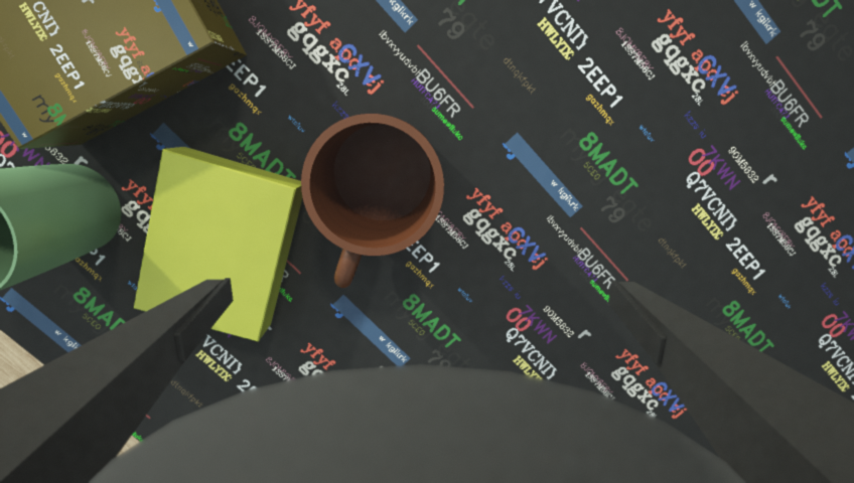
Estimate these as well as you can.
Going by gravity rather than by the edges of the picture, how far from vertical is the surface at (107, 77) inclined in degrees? 90
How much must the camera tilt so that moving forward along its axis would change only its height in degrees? 13
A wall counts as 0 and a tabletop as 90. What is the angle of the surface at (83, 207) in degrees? 1
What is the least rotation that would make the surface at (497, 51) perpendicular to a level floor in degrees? 90
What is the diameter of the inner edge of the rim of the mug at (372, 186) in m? 0.064
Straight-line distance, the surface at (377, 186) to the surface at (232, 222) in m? 0.091
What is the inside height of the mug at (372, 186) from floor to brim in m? 0.069
